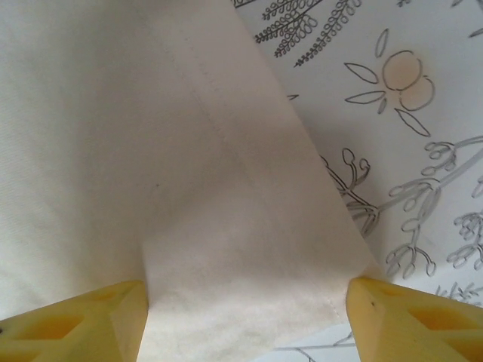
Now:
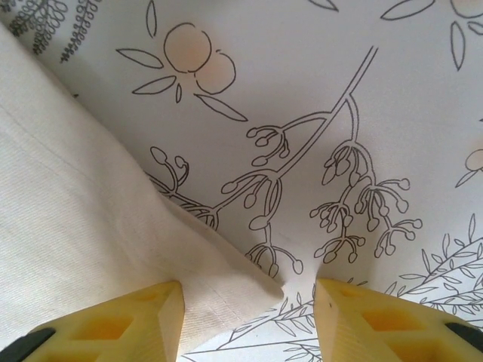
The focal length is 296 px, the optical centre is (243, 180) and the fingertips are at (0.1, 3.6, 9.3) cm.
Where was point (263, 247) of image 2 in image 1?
[407, 248]
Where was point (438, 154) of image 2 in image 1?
out of view
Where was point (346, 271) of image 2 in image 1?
[470, 276]
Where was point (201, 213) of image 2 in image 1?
[365, 212]
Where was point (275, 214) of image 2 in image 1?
[427, 219]
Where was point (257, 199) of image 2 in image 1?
[416, 204]
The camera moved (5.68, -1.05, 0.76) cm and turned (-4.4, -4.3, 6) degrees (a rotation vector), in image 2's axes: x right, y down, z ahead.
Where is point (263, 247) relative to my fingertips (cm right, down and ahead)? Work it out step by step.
In image 1: (407, 248)
Lens distortion: small
Without the rotation = (407, 248) rotated by (4.4, 4.3, -6) degrees = (440, 208)
Disparity in x = 440 - 263 = 177 px
Pixels from centre = 440 - 243 = 197 px
Depth = (focal length * move right - pixels from centre * move ahead) / disparity = (296 * 5.68 - 197 * 0.76) / 177 = (1681.28 - 149.72) / 177 = 1531.56 / 177 = 8.7 cm
Right of the camera = (x - centre x) * depth / focal length = (263 - 243) * 8.7 / 296 = 0.6 cm
Down from the camera = (y - centre y) * depth / focal length = (247 - 180) * 8.7 / 296 = 2.0 cm
From the fingertips = (right, down, depth) - fingertips = (0.6, 2.0, 8.7) - (0.1, 3.6, 9.3) = (0.5, -1.6, -0.6) cm
Between the fingers? maybe
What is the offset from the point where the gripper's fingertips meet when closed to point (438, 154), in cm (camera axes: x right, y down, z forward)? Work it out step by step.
In image 1: out of view, so can't triangulate
Estimated depth ~ 7.3 cm
Right of the camera = (x - centre x) * depth / focal length = (438 - 243) * 7.3 / 296 = 4.8 cm
Down from the camera = (y - centre y) * depth / focal length = (154 - 180) * 7.3 / 296 = -0.6 cm
From the fingertips = (right, down, depth) - fingertips = (4.8, -0.6, 7.3) - (0.1, 3.6, 9.3) = (4.7, -4.2, -2.0) cm
Between the fingers? no
